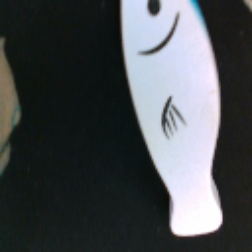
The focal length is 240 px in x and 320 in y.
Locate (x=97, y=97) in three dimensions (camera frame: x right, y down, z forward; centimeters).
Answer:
(-1.2, -1.0, 10.1)

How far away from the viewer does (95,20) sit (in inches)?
3.46

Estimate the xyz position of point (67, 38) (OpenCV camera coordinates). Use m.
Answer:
(-0.021, -0.025, 0.089)

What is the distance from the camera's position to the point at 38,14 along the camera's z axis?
80 millimetres

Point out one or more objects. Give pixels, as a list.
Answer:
- pale strip [9, 113]

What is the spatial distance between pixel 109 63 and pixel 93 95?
0.49 inches

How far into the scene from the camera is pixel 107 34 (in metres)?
0.09

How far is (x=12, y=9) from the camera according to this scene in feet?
0.27

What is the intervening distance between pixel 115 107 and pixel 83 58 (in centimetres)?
2.0

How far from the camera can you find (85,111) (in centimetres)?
10.2

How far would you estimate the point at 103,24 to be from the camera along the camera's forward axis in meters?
0.09

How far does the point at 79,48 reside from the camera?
92 mm

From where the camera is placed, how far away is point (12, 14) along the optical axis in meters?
0.08
